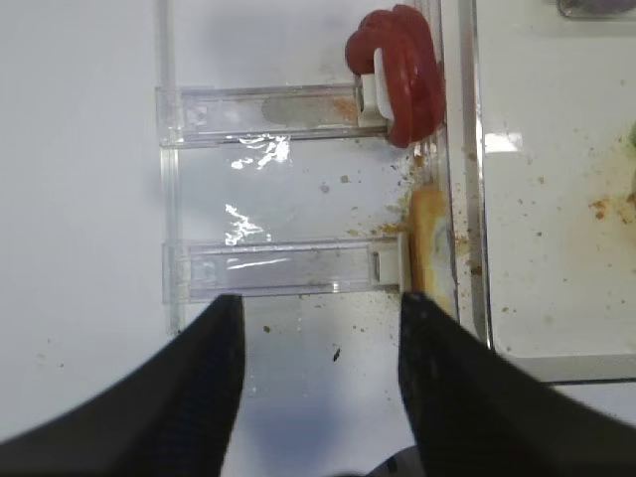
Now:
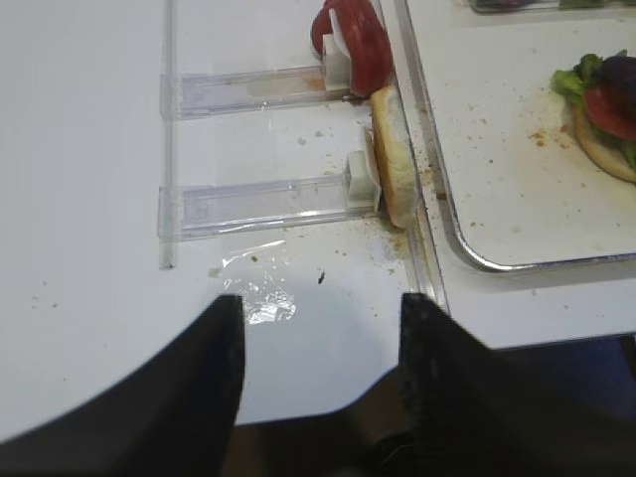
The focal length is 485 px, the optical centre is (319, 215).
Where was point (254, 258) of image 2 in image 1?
[267, 329]
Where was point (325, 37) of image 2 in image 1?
[364, 76]
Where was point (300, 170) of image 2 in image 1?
[321, 226]
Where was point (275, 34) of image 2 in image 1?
[300, 26]
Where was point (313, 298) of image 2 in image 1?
[326, 378]
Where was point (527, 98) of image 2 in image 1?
[598, 152]
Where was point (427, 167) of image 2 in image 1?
[466, 232]
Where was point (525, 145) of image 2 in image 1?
[582, 216]
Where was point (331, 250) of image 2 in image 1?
[348, 326]
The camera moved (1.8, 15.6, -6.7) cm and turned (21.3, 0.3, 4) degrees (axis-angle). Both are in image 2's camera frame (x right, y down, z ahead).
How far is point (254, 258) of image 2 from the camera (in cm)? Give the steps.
Same point in image 1: (267, 329)
Lens distortion: small
Without the rotation = (267, 329) rotated by (-21.3, -0.3, -4) degrees = (271, 553)
Shift in y = 553 − 258 = 295 px
Pixels from centre = 553 − 215 = 338 px
Depth = (focal length × move down − pixels from centre × move ahead) ÷ shift = (485 × 15.6 − 338 × (-6.7)) ÷ 295 = (7566 − (-2264.6)) ÷ 295 = 9830.6 ÷ 295 = 33.3 cm
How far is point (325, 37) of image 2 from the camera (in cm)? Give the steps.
Same point in image 1: (364, 76)
Lens distortion: small
Without the rotation = (364, 76) rotated by (-21.3, -0.3, -4) degrees = (357, 257)
Shift in y = 257 − 37 = 220 px
Pixels from centre = 257 − 215 = 42 px
Depth = (focal length × move down − pixels from centre × move ahead) ÷ shift = (485 × 15.6 − 42 × (-6.7)) ÷ 220 = (7566 − (-281.4)) ÷ 220 = 7847.4 ÷ 220 = 35.7 cm
